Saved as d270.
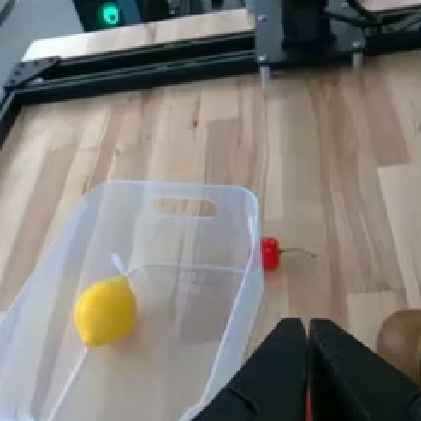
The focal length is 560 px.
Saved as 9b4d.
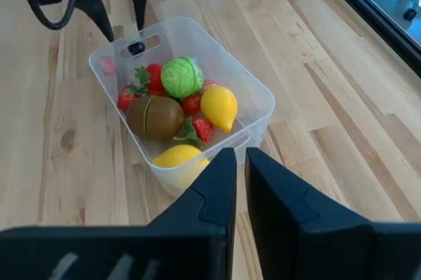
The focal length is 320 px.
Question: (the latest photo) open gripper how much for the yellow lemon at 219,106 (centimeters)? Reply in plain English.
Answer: It measures about 4.2 cm.

